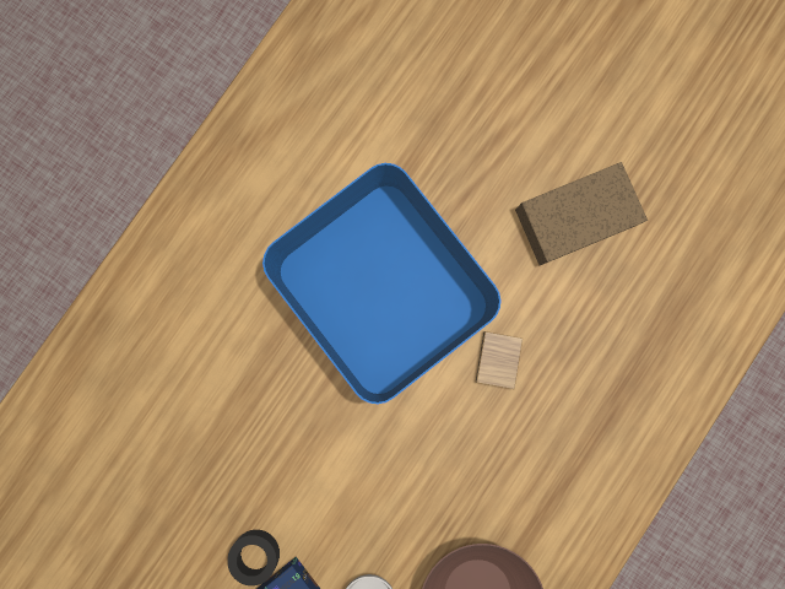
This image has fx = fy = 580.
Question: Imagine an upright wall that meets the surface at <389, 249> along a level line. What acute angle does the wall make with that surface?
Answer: 90°

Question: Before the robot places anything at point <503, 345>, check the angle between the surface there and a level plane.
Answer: 0°

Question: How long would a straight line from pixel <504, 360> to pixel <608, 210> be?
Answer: 19 centimetres

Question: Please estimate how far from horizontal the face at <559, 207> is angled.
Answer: 0°

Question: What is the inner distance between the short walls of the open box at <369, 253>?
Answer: 19 centimetres

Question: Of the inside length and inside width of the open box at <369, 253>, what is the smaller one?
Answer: 17 centimetres

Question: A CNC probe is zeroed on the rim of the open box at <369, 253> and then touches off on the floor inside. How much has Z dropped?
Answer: 8 centimetres

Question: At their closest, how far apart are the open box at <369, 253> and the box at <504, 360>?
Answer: 1 centimetre

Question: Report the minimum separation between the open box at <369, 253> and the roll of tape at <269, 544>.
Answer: 18 centimetres

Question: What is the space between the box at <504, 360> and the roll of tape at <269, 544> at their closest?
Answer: 27 centimetres

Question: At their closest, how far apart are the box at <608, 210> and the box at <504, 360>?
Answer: 8 centimetres

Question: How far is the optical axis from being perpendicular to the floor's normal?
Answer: 86°

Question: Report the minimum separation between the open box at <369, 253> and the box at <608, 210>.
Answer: 7 centimetres

